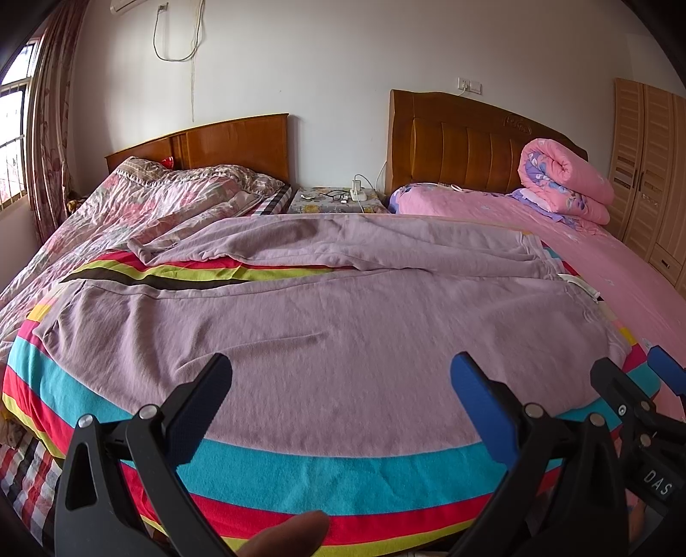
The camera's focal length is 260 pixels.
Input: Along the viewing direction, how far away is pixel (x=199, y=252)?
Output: It's 44 centimetres away.
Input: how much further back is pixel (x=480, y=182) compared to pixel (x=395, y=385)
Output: Just about 121 centimetres.
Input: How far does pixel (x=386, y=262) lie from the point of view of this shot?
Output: About 41 centimetres.
